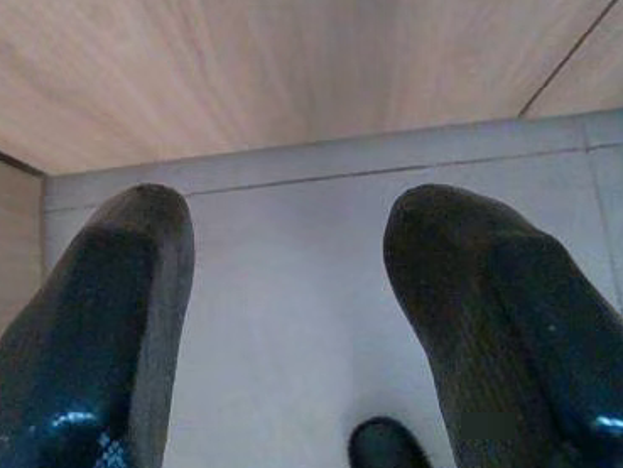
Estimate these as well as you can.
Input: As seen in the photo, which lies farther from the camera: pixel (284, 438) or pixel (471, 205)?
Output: pixel (284, 438)
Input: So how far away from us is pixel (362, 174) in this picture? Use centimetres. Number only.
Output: 70.3
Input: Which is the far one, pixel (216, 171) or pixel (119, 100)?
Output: pixel (216, 171)
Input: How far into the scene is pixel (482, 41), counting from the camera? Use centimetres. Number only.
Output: 46.8
